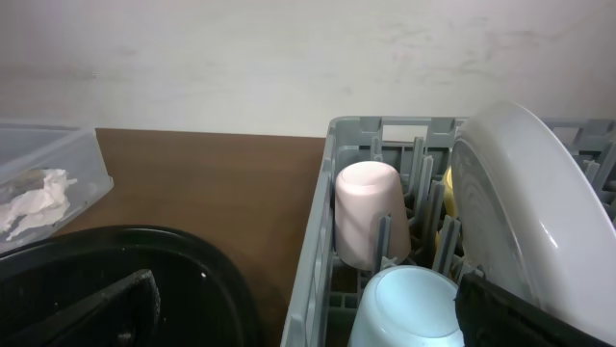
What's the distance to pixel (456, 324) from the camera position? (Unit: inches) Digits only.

6.3

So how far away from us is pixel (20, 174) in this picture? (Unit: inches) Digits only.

14.3

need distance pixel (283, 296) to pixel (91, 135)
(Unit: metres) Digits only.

0.363

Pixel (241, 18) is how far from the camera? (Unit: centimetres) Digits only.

57.3

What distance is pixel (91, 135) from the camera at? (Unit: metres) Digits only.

0.446

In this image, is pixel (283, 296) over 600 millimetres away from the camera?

no

